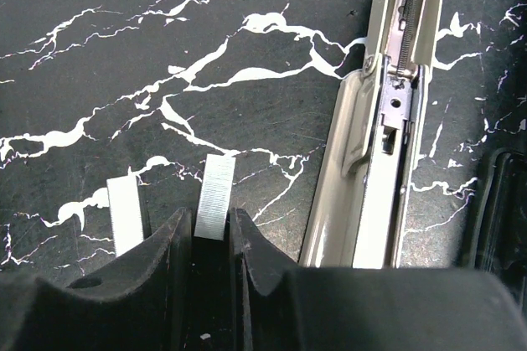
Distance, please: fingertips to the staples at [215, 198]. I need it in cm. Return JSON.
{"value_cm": 0.9}

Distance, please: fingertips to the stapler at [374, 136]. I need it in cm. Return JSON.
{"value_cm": 7.2}

